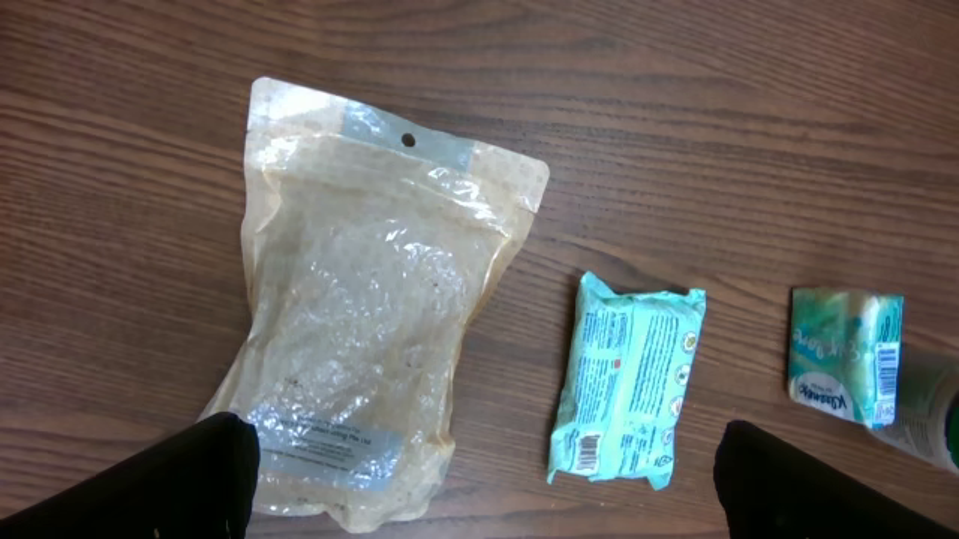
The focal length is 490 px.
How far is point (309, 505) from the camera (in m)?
0.259
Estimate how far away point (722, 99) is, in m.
0.300
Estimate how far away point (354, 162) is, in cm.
25.0
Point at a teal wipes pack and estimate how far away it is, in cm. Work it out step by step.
Position in the image: (637, 328)
Edges: (609, 478), (642, 294)
Span in pixels = sqrt((642 - 609)^2 + (478 - 294)^2) = 187 px
True span: about 11.5 cm
Distance = focal length * true span / span in pixels = 490 * 11.5 / 187 = 30.1 cm
